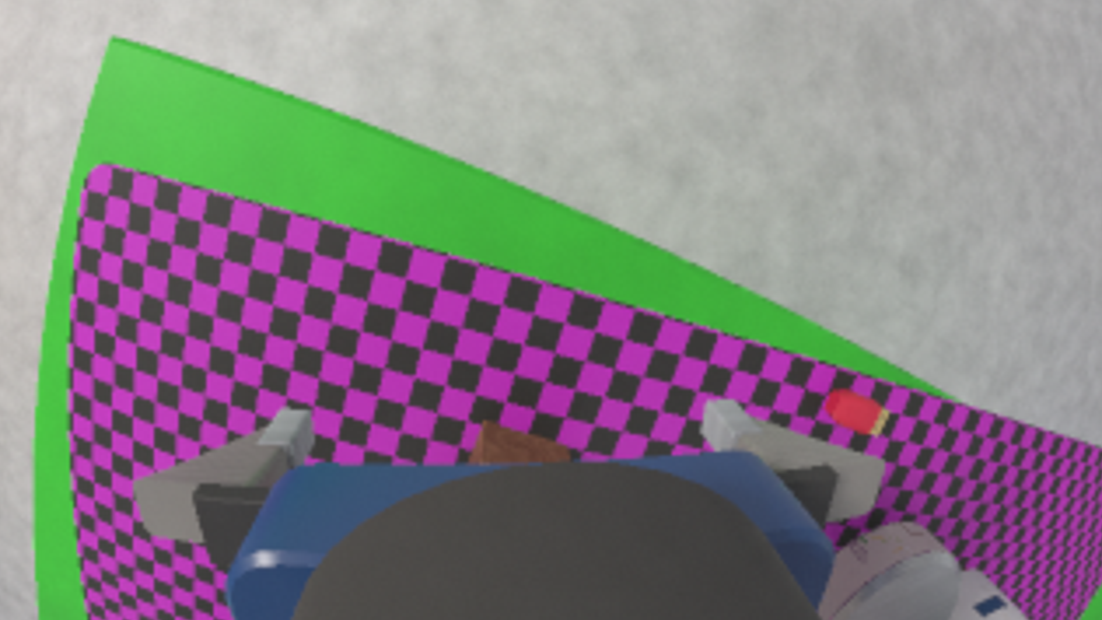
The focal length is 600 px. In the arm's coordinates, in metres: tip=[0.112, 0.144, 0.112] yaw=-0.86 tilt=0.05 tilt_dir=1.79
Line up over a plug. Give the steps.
Plug: at (855, 411)
Where the gripper would land: (509, 360)
Error right in the image ≈ 0.135 m
Error up in the image ≈ -0.021 m
Image right, in the arm's axes = (cos(yaw), sin(yaw)) = (cos(-0.86), sin(-0.86)) = (0.652, -0.758)
Image up, in the arm's axes = (-sin(yaw), cos(yaw)) = (0.758, 0.652)
Move = error right × image right + error up × image up = 0.135 × (0.652, -0.758) + (-0.021) × (0.758, 0.652) = (0.072, -0.116) m
New position = tip + move = (0.112, 0.144) + (0.072, -0.116) = (0.184, 0.028) m
Length of the move = √(0.072² + (-0.116)²) = 0.137 m
Lined up already (within 0.02 m)? 0.137 ≥ 0.02, so no
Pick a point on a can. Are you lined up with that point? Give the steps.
Can: at (890, 597)
Where the gripper would land: (509, 360)
Error right in the image ≈ 0.166 m
Error up in the image ≈ -0.103 m
Image right, in the arm's axes = (cos(yaw), sin(yaw)) = (cos(-0.86), sin(-0.86)) = (0.652, -0.758)
Image up, in the arm's axes = (-sin(yaw), cos(yaw)) = (0.758, 0.652)
Move = error right × image right + error up × image up = 0.166 × (0.652, -0.758) + (-0.103) × (0.758, 0.652) = (0.030, -0.193) m
New position = tip + move = (0.112, 0.144) + (0.030, -0.193) = (0.142, -0.049) m
Length of the move = √(0.030² + (-0.193)²) = 0.195 m
Lined up (within 0.02 m)? 0.195 ≥ 0.02, so no
